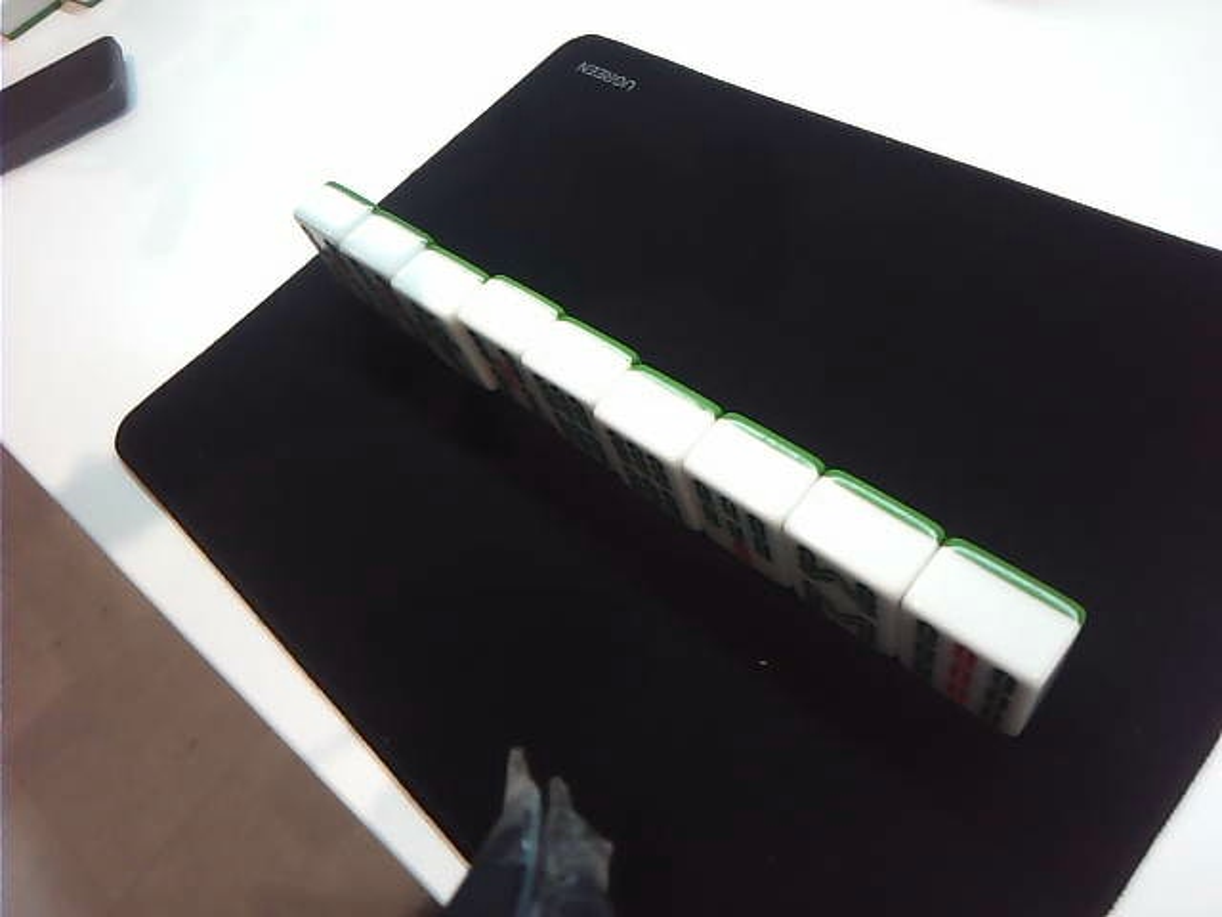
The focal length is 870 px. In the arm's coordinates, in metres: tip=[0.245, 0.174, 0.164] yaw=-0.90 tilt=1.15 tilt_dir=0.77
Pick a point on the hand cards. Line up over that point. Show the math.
Hand cards: pixel (659, 428)
Going straight down, the gripper lands: below the picture
Error right in the picture ≈ -0.005 m
Error up in the picture ≈ 0.116 m
Picture right, in the arm's axes = (cos(yaw), sin(yaw)) = (cos(-0.90), sin(-0.90)) = (0.622, -0.783)
Picture up, in the arm's axes = (-sin(yaw), cos(yaw)) = (0.783, 0.622)
Move = error right · picture right + error up · picture up = -0.005 · (0.622, -0.783) + 0.116 · (0.783, 0.622) = (0.088, 0.076) m
New position = tip + move = (0.245, 0.174) + (0.088, 0.076) = (0.333, 0.250) m
Distance to move = √(0.088² + 0.076²) = 0.116 m
Already lined up (within 0.02 m)? 0.116 ≥ 0.02, so no
